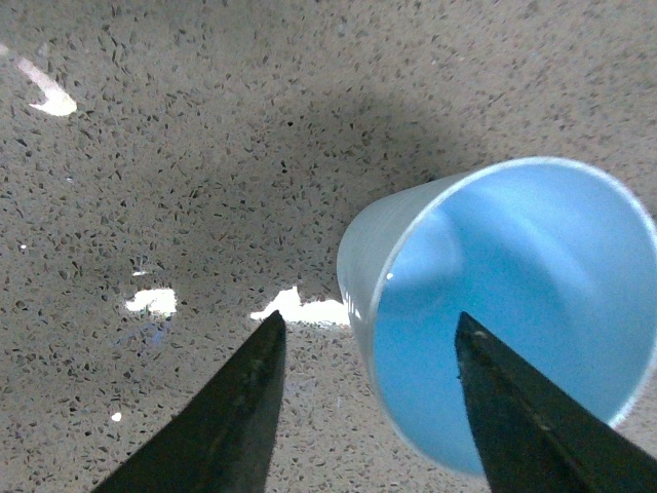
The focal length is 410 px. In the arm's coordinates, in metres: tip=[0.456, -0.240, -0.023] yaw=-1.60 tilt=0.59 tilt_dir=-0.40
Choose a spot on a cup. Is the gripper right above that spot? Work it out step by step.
Cup: pixel (535, 245)
Going straight down, the gripper lands at: (363, 338)
Gap right in the image ≈ 0.065 m
Gap up in the image ≈ 0.026 m
Image right, in the arm's axes = (cos(yaw), sin(yaw)) = (cos(-1.60), sin(-1.60)) = (-0.029, -1.000)
Image up, in the arm's axes = (-sin(yaw), cos(yaw)) = (1.000, -0.029)
Move = gap right * image right + gap up * image up = 0.065 * (-0.029, -1.000) + 0.026 * (1.000, -0.029) = (0.024, -0.066) m
Goal = tip + move = (0.456, -0.240) + (0.024, -0.066) = (0.480, -0.306) m
Distance to move = sqrt(0.024^2 + (-0.066)^2) = 0.070 m
Lined up (within 0.02 m)? 0.070 >= 0.02, so no
